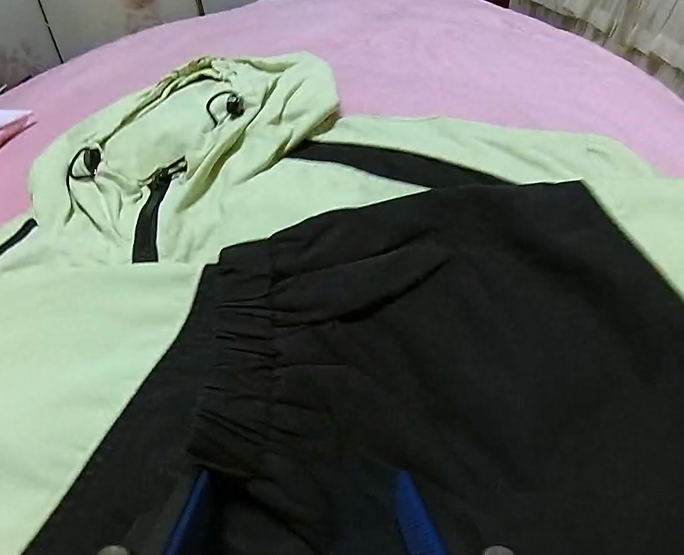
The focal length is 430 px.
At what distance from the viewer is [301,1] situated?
95.2cm

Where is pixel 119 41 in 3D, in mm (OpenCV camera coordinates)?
(-621, -748, 992)

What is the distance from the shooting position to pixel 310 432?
0.410 feet

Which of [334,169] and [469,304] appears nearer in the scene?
[469,304]

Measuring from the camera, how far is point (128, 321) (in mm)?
172

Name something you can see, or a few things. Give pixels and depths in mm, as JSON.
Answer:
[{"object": "black cuff", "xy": [244, 364], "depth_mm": 142}]

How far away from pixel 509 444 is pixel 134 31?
6.876 feet

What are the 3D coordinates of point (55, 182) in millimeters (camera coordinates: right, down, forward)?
(-212, -84, 263)

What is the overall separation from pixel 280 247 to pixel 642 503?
0.561 feet

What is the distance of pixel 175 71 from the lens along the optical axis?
1.338 feet

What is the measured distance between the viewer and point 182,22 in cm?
97.5

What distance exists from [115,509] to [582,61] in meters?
0.709

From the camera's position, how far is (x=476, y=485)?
11.1cm

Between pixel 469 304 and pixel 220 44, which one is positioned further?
pixel 220 44

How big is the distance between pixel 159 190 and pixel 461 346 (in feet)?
0.659

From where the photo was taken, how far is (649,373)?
128 millimetres

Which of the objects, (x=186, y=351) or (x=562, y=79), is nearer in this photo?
(x=186, y=351)

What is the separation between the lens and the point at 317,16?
0.733 m
